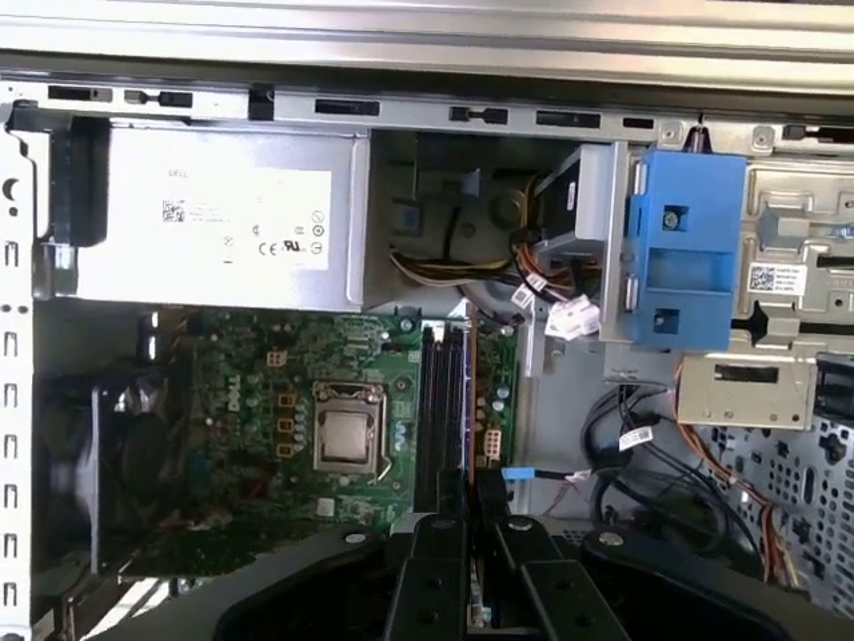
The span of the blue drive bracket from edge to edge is 4.2 cm.
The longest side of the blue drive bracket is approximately 8.1 cm.
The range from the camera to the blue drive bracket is 22.0 cm.
